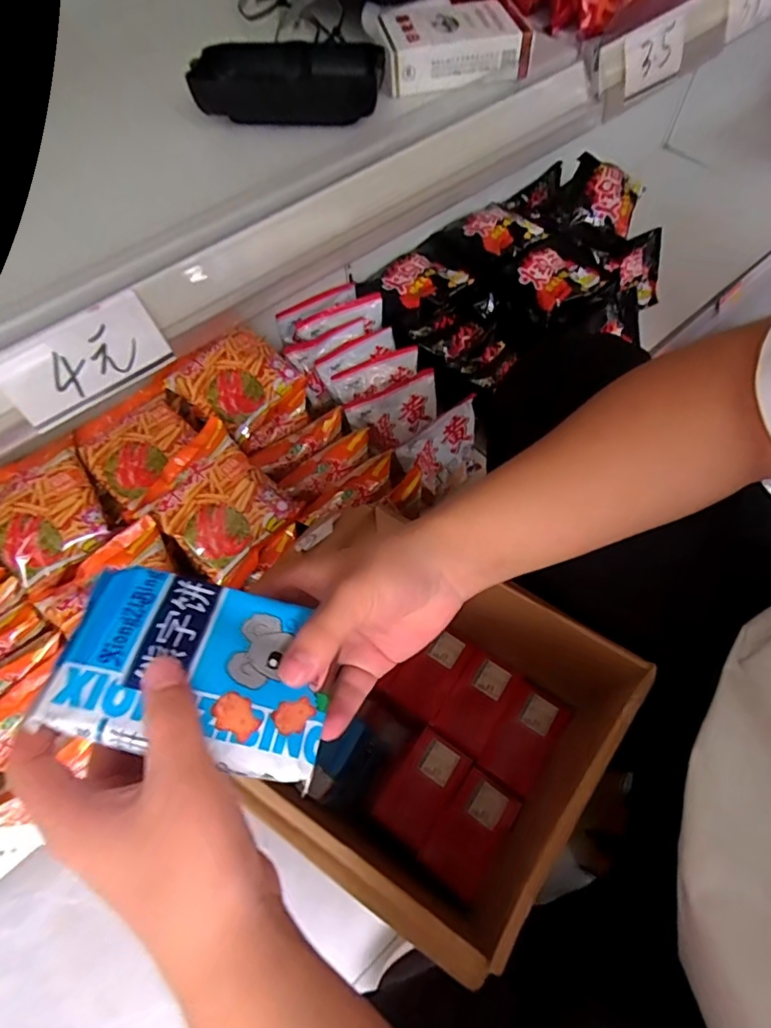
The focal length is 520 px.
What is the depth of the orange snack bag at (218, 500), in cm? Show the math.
Edges: (169, 458), (257, 546)
Real size ≈ 13.8 cm
Apparent size = sqrt((257 - 169)^2 + (546 - 458)^2) = 124 px
Depth = focal length * real size / apparent size = 520 * 13.8 / 124 = 57.9 cm
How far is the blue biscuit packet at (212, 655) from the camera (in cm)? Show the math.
Edges: (61, 653), (326, 716)
Real size ≈ 14.4 cm
Apparent size = sqrt((326 - 61)^2 + (716 - 653)^2) = 272 px
Depth = focal length * real size / apparent size = 520 * 14.4 / 272 = 27.5 cm
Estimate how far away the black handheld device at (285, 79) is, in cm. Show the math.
Edges: (185, 80), (383, 80)
Real size ≈ 11.8 cm
Apparent size = 383 - 185 = 198 px
Depth = focal length * real size / apparent size = 520 * 11.8 / 198 = 31.0 cm
